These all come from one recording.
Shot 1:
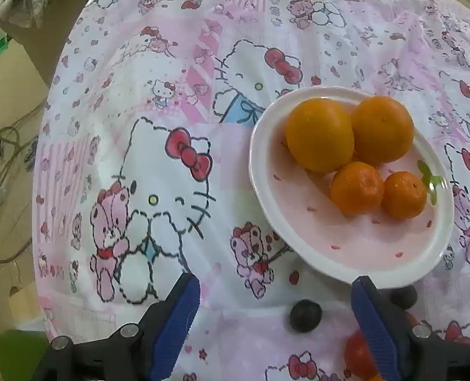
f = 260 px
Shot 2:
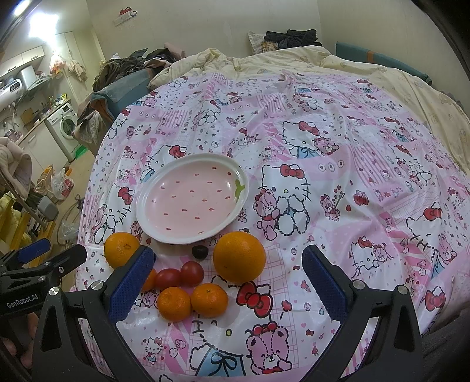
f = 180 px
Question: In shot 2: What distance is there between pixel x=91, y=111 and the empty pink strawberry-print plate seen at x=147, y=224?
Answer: 86.1 cm

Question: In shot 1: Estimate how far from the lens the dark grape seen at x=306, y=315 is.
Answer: 15.8 cm

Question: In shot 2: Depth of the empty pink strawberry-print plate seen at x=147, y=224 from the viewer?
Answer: 26.2 cm

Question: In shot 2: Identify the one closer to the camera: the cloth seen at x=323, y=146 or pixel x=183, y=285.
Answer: pixel x=183, y=285

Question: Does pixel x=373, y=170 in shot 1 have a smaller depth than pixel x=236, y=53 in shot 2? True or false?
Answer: true

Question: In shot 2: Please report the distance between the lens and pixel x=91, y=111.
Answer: 66.6 cm

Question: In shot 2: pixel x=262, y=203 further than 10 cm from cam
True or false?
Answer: true

